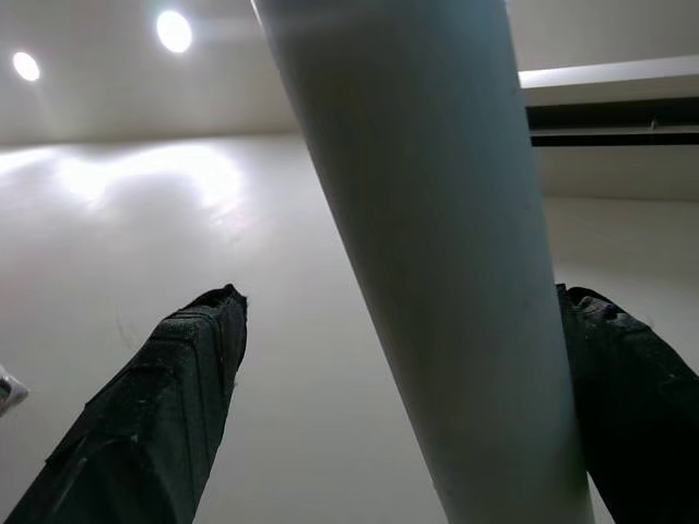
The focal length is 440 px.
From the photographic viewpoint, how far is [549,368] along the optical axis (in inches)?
2.82

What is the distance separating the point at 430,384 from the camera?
7.3 cm

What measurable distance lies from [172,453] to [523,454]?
0.057 meters

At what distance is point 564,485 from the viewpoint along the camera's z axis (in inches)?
3.04

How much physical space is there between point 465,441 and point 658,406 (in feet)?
0.095

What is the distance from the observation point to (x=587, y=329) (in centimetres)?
7.5

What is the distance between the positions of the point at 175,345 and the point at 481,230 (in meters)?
0.052

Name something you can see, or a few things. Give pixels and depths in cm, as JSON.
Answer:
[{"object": "leg", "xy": [437, 273], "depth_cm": 6.5}]

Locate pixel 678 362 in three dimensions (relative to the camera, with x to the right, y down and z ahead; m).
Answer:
(0.050, 0.016, 0.065)

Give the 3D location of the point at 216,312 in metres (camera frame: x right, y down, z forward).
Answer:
(-0.026, 0.010, 0.086)

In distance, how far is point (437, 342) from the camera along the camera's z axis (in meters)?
0.069

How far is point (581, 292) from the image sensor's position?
0.082 meters

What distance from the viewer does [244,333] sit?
101 mm

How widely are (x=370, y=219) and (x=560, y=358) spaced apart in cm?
4.0

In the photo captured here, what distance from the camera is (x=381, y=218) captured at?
0.214ft
